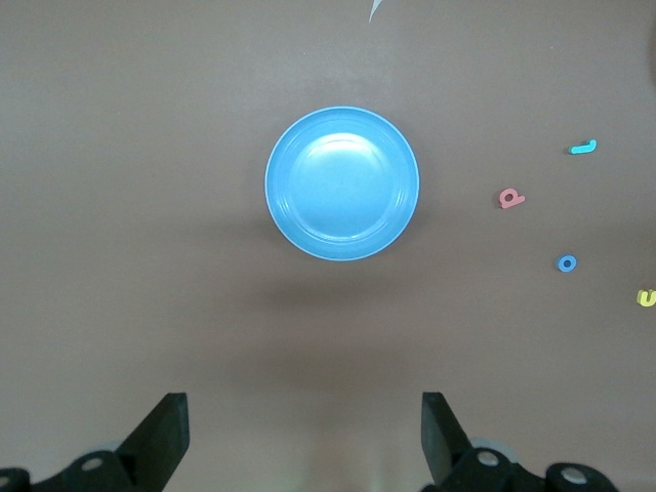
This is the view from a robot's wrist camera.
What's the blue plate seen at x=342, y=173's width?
approx. 19.6 cm

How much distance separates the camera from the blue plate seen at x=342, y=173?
approx. 52.2 cm

